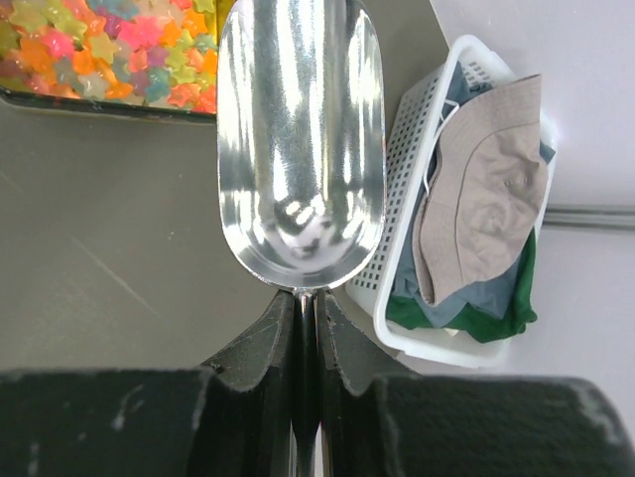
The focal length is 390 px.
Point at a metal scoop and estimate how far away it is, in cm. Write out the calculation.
Pixel: (303, 149)
Edges: (218, 173), (384, 173)
Span in pixels = 384 - 218 = 166 px
Real span ~ 5.7 cm
Depth = focal length * real span / span in pixels = 390 * 5.7 / 166 = 13.4 cm
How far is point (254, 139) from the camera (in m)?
0.13
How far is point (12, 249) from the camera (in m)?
0.29
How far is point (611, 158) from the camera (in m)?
0.53
